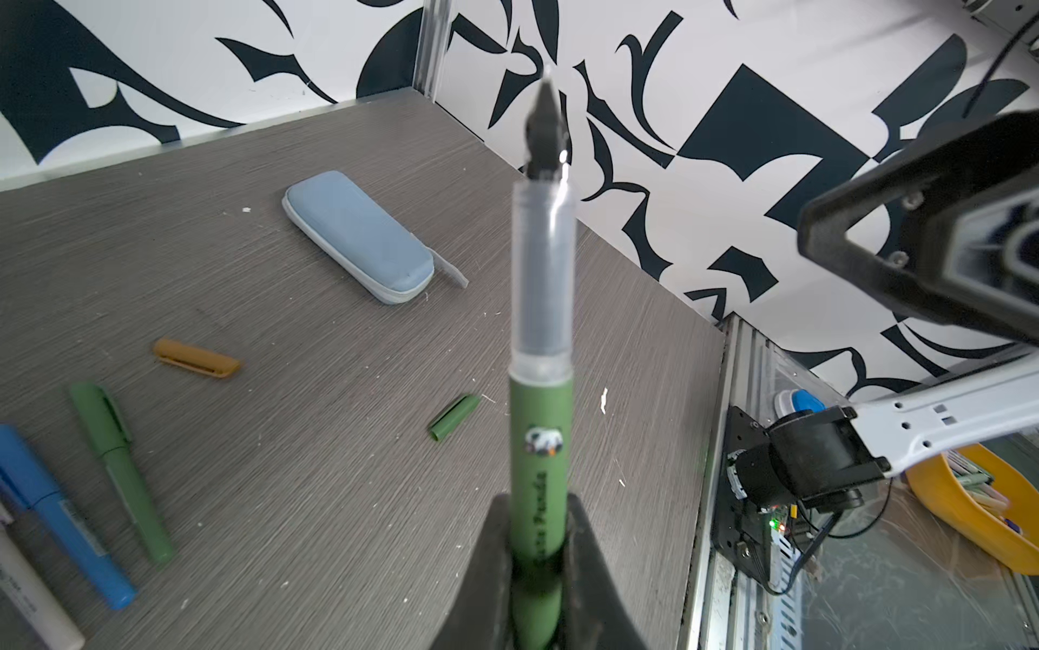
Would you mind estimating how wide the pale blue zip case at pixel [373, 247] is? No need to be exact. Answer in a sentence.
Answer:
A grasp on the pale blue zip case at pixel [373, 247] requires a jaw opening of about 8 centimeters.
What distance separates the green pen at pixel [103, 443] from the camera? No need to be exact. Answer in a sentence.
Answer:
The green pen at pixel [103, 443] appears at a camera distance of 25 centimeters.
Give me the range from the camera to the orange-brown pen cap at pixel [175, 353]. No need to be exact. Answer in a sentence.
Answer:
In camera coordinates, the orange-brown pen cap at pixel [175, 353] has a depth of 29 centimeters.
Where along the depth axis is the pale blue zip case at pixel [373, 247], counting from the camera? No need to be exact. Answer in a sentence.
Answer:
The pale blue zip case at pixel [373, 247] lies at roughly 39 centimeters from the camera.
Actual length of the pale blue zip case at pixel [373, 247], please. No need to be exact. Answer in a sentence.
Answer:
The actual length of the pale blue zip case at pixel [373, 247] is close to 18 centimeters.
